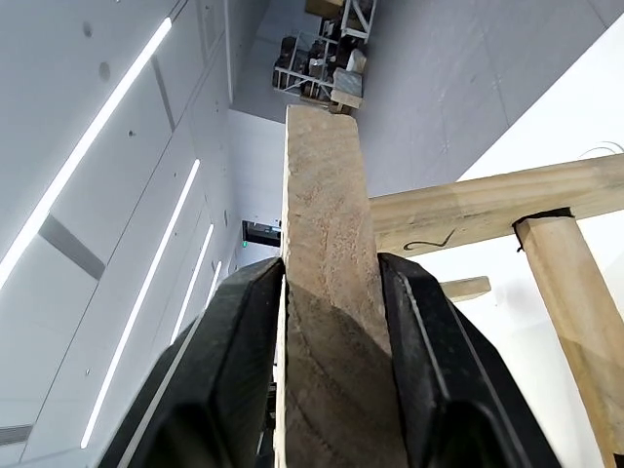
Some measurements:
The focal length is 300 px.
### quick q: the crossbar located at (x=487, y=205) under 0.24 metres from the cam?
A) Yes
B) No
A)

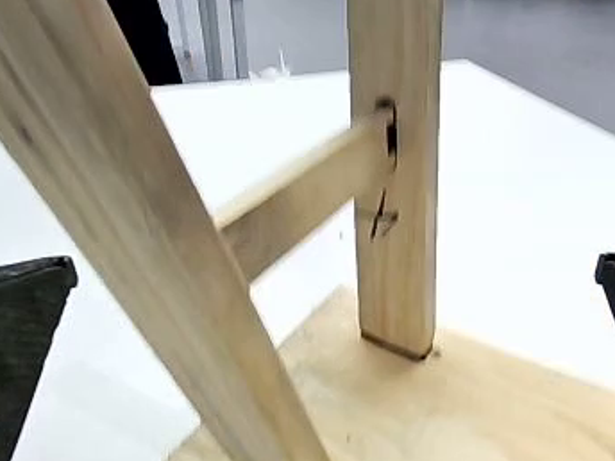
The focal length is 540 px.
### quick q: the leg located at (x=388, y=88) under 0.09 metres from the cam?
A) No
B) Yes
A)

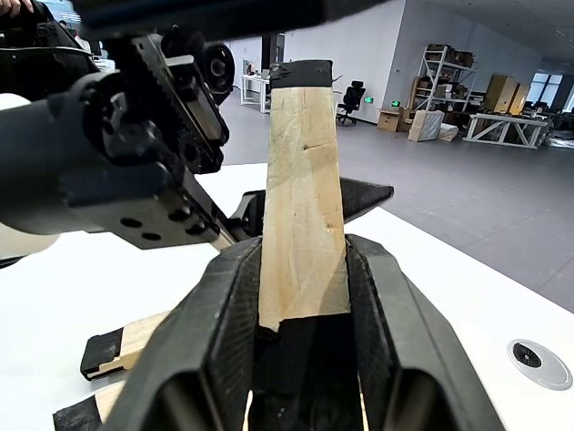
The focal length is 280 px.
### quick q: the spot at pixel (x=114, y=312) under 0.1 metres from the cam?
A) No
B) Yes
A)

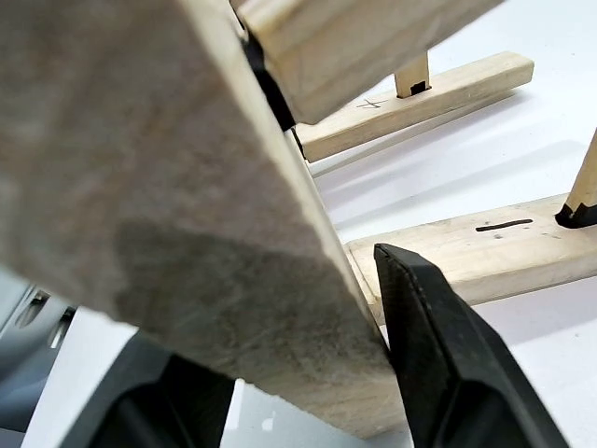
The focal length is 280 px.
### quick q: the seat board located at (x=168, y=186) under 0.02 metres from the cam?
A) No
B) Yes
A)

